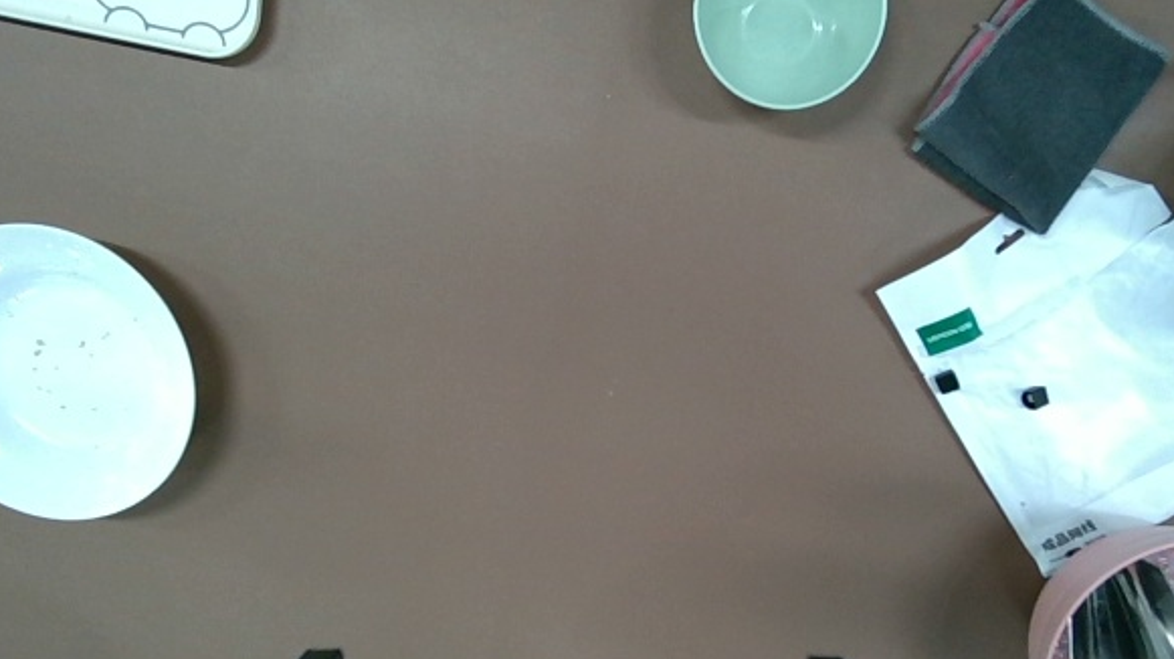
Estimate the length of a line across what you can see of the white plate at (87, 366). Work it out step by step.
Physical span ~ 21.0 cm
Opposite edges: (88, 241), (88, 518)
Apparent span = 518 - 241 = 277 px
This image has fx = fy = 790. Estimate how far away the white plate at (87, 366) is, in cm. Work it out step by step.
Depth = focal length * physical span / apparent span = 790 * 21.0 / 277 = 59.9 cm
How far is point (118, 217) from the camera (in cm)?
57.8
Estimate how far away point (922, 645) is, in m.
0.624
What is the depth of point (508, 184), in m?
0.564
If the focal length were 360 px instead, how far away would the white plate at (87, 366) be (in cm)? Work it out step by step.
Depth = focal length * physical span / apparent span = 360 * 21.0 / 277 = 27.3 cm
